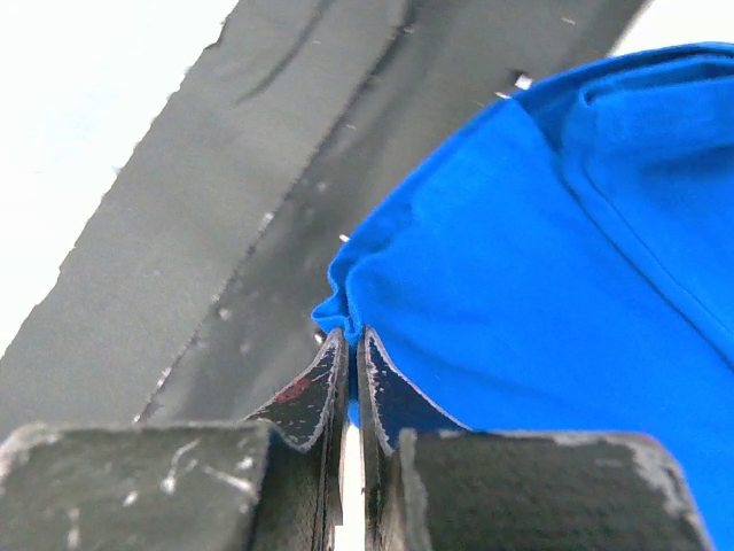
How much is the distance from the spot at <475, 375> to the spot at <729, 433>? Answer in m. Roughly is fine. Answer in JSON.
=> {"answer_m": 0.11}
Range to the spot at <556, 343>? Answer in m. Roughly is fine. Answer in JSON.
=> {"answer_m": 0.18}
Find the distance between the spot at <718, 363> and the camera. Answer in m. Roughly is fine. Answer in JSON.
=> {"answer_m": 0.18}
